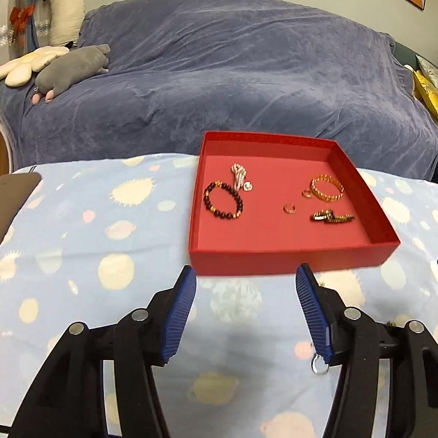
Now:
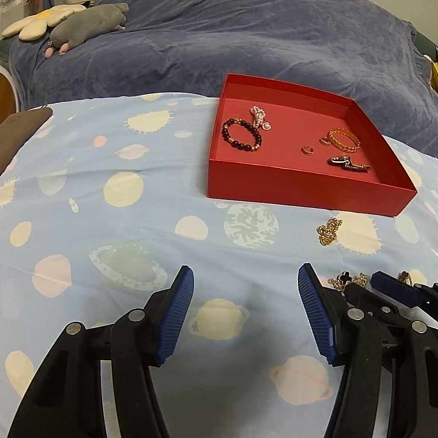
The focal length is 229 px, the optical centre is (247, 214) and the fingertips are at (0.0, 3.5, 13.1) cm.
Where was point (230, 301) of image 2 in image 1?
[220, 373]
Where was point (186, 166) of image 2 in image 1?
[171, 244]
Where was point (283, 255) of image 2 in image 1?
[267, 327]
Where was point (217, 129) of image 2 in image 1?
[197, 201]
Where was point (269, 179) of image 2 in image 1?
[250, 259]
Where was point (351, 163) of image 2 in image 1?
[334, 216]
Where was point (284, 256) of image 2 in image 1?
[268, 329]
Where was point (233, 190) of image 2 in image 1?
[217, 269]
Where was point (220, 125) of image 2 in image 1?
[201, 193]
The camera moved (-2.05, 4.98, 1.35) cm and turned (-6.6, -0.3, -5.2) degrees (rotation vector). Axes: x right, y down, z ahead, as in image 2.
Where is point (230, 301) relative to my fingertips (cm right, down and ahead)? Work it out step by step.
Same point in image 1: (220, 373)
Lens distortion: too large to triangulate
Depth by eye: about 16.6 cm
Right of the camera: about -1.3 cm
Down from the camera: about 6.7 cm
From the fingertips = (right, down, depth) - fingertips = (-1.3, 6.7, 16.6) - (0.0, 3.5, 13.1) = (-1.3, 3.2, 3.5) cm
Between the fingers? no
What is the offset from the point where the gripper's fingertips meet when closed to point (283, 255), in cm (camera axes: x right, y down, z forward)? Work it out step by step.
Same point in image 1: (267, 327)
Lens distortion: too large to triangulate
Depth by eye: about 19.9 cm
Right of the camera = (x - centre x) * depth / focal length = (283 - 247) * 19.9 / 229 = 3.1 cm
Down from the camera = (y - centre y) * depth / focal length = (255 - 214) * 19.9 / 229 = 3.6 cm
From the fingertips = (right, down, depth) - fingertips = (3.1, 3.6, 19.9) - (0.0, 3.5, 13.1) = (3.1, 0.1, 6.8) cm
Between the fingers? no
